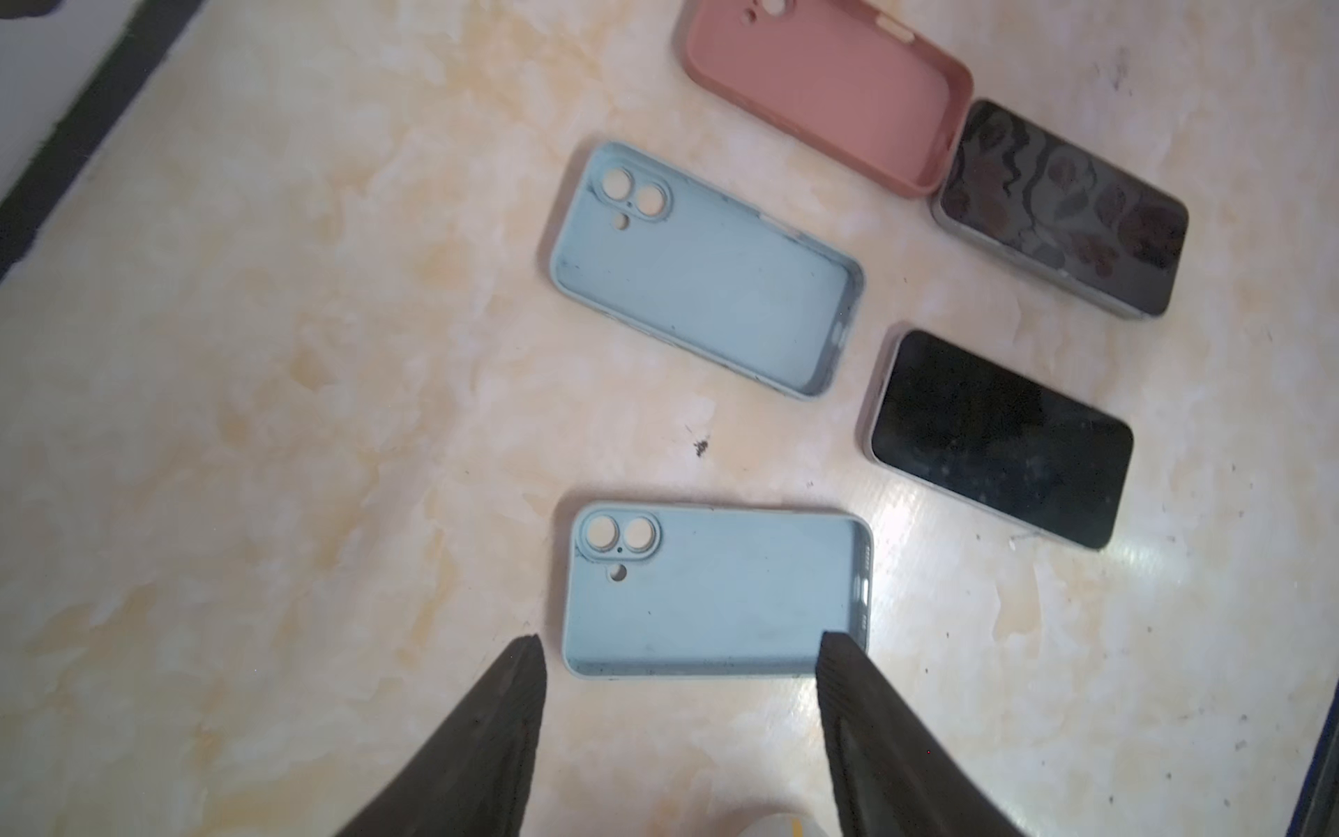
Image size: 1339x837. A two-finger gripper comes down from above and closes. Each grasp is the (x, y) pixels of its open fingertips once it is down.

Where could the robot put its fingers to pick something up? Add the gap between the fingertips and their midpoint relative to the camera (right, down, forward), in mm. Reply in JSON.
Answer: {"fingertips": [[988, 526], [1015, 356]], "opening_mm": 90, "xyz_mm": [179, 22, 259]}

